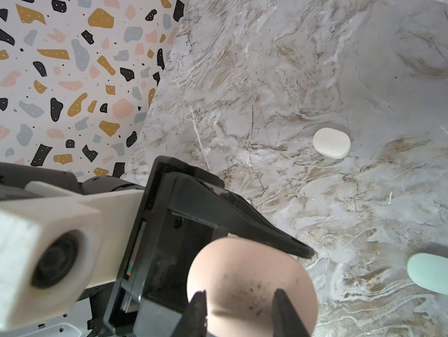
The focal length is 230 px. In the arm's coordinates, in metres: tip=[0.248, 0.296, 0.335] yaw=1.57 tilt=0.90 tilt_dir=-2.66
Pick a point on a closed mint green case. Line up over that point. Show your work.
Closed mint green case: at (438, 273)
Spot straight below the gripper: (238, 302)
Offset right in the image: about 0.112 m
Offset up in the image: about -0.011 m, ignoring height (the point only appears above the landing spot because of the viewpoint)
Image right, in the arm's axes = (cos(yaw), sin(yaw)) = (cos(1.57), sin(1.57)) = (0.001, 1.000)
Image up, in the arm's axes = (-sin(yaw), cos(yaw)) = (-1.000, 0.001)
Move = offset right * image right + offset up * image up = 0.112 * (0.001, 1.000) + (-0.011) * (-1.000, 0.001) = (0.011, 0.112) m
Target = tip + move = (0.248, 0.296) + (0.011, 0.112) = (0.259, 0.408) m
Length of the move = sqrt(0.011^2 + 0.112^2) = 0.113 m
Lined up before the move (within 0.02 m)? 0.113 >= 0.02, so no
